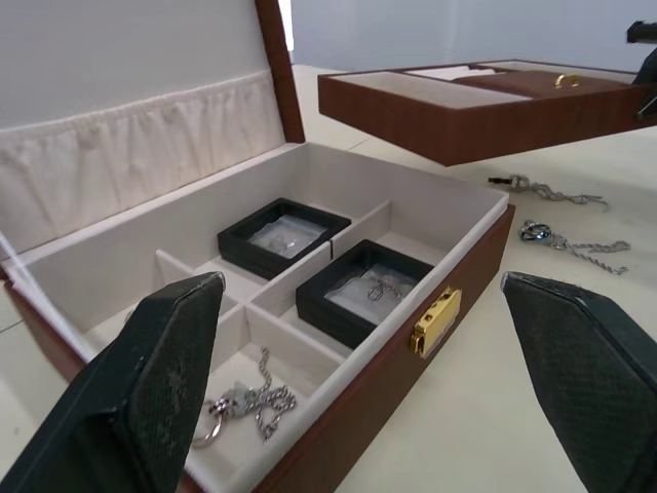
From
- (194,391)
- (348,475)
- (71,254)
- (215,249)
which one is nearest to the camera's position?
(194,391)

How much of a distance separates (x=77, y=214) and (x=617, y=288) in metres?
0.334

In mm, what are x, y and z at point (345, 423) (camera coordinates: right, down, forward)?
(6, 65, 146)

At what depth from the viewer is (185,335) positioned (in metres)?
0.076

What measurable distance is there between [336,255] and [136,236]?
12.3 centimetres

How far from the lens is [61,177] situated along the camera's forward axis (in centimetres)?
22.9

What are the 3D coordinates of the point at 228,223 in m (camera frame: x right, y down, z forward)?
(-0.073, -0.015, 0.294)

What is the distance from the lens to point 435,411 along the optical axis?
0.185 m

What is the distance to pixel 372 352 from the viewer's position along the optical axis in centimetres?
15.0

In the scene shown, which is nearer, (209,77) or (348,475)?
(348,475)

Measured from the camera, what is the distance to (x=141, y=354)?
0.204 feet

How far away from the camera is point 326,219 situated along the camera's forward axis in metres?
0.300

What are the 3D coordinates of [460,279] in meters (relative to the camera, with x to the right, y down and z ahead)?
(0.066, 0.018, 0.204)

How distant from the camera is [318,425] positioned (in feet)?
0.431

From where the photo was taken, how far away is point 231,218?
0.969 feet

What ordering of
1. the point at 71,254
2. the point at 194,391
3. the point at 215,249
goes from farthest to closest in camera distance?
the point at 215,249 > the point at 71,254 > the point at 194,391

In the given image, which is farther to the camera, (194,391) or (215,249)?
(215,249)

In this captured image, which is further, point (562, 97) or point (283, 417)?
point (562, 97)

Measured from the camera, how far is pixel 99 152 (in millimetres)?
243

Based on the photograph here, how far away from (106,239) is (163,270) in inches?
1.53

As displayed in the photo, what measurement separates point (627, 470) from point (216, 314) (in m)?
0.083

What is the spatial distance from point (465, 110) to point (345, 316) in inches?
4.73

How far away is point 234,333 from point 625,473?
17.7 centimetres
